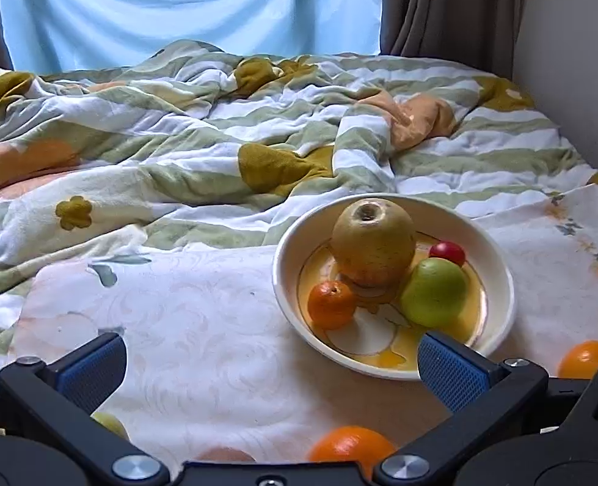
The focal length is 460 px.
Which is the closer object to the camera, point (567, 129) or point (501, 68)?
point (567, 129)

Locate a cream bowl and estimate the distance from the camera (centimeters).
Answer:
[503, 294], 34.2 centimeters

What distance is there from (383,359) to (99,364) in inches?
9.55

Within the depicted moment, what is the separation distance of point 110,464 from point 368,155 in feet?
2.479

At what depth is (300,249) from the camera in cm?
39.1

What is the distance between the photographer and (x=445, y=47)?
1.381 meters

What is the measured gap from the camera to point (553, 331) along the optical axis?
1.129ft

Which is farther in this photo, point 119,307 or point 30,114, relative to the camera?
point 30,114

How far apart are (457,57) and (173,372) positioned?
57.15 inches

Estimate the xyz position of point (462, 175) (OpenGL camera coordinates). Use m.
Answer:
(0.320, 0.130, -0.846)

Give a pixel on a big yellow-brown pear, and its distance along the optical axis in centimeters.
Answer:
[372,243], 34.5 centimeters

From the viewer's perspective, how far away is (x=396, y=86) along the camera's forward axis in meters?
1.111

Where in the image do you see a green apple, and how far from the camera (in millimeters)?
[434, 290], 318 millimeters

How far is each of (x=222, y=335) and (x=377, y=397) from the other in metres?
0.127

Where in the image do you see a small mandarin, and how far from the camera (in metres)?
[331, 304], 0.330 metres

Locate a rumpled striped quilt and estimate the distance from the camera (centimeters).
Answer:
[148, 154], 83.7 centimeters

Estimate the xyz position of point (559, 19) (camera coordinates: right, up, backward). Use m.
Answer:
(0.746, 0.621, -1.021)

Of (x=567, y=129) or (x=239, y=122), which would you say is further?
(x=567, y=129)

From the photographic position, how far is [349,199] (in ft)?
1.374

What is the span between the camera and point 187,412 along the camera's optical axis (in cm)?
29.6

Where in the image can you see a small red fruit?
(447, 253)

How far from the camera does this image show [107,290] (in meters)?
0.379

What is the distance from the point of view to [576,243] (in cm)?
42.3
